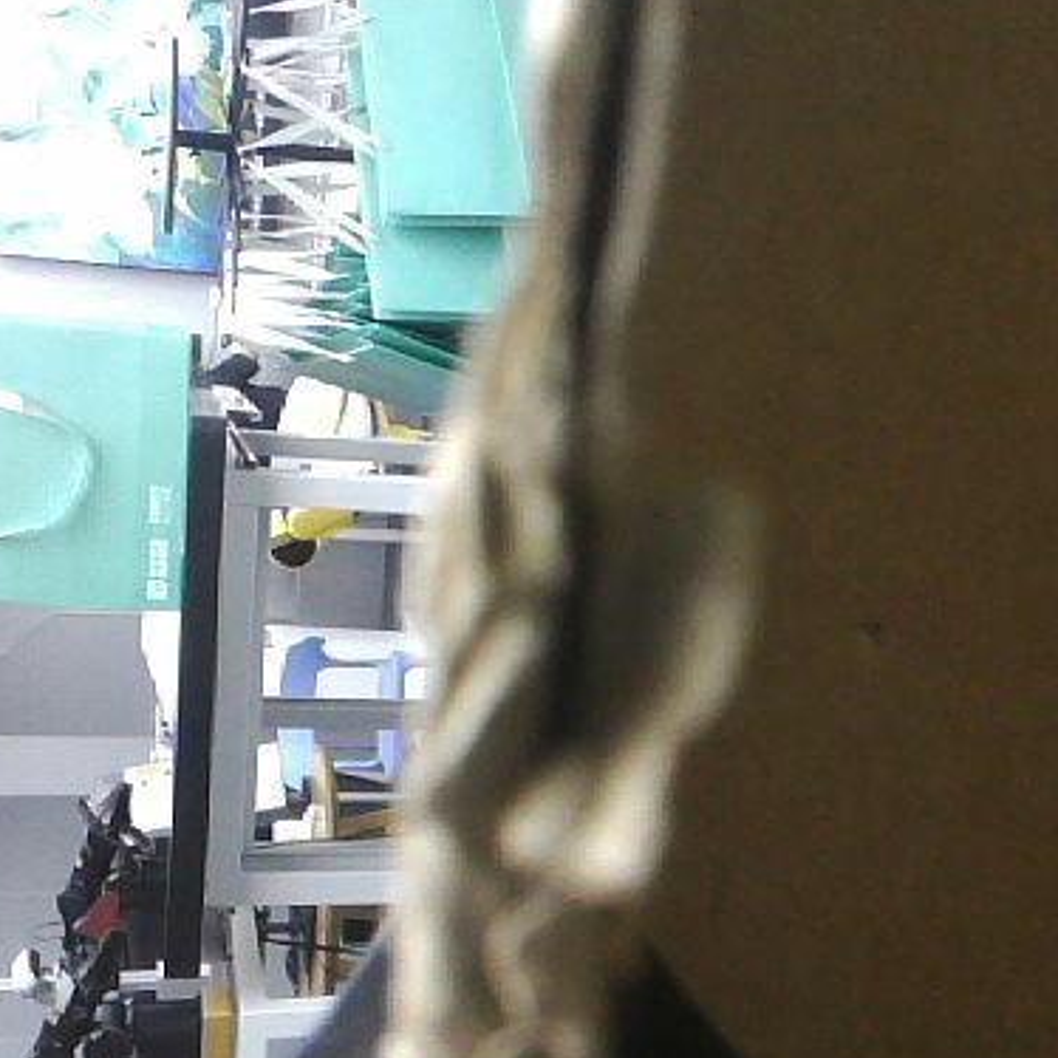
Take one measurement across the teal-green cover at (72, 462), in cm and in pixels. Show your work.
Actual size ≈ 41.7 cm
Opposite edges: (66, 606), (78, 321)
Apparent size = √((78 - 66)² + (606 - 321)²) = 285 px
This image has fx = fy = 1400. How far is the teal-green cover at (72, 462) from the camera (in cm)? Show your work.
Distance = focal length · actual size / apparent size = 1400 · 41.7 / 285 = 204.8 cm
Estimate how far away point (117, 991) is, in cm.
188.8
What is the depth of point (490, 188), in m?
1.908
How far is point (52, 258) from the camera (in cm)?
485.8
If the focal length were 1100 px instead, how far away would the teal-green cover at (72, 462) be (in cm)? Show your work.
Distance = focal length · actual size / apparent size = 1100 · 41.7 / 285 = 160.9 cm
